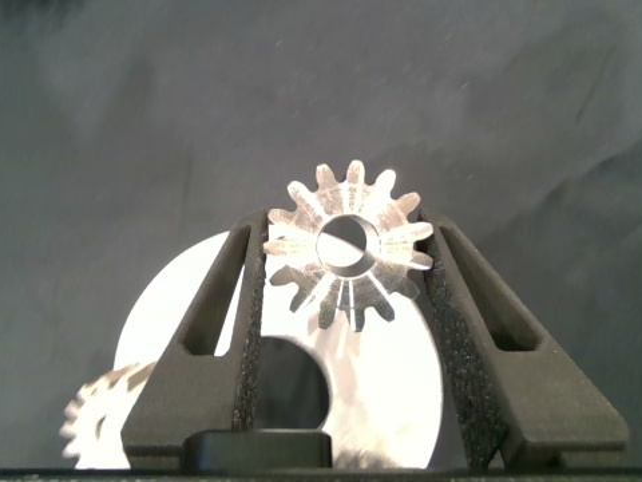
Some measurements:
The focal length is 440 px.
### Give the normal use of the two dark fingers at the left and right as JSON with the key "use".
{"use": "gripping and holding objects"}

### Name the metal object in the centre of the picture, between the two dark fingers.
A small gear

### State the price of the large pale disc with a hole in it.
Can't tell from the photo

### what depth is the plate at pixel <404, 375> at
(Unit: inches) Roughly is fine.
7

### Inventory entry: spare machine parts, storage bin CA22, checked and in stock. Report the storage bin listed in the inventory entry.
The storage bin listed is CA22.

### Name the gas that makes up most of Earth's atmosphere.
Nitrogen

